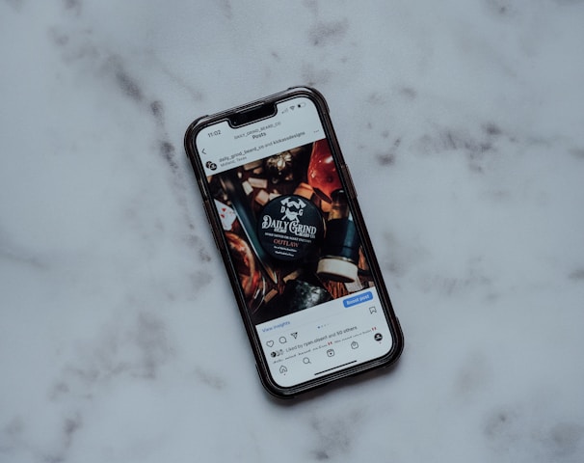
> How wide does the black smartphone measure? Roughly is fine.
approx. 74 millimetres
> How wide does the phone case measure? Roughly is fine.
approx. 75 millimetres
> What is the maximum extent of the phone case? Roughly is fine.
approx. 150 millimetres
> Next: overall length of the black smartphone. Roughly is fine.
approx. 148 millimetres
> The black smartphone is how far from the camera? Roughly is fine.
approx. 557 millimetres
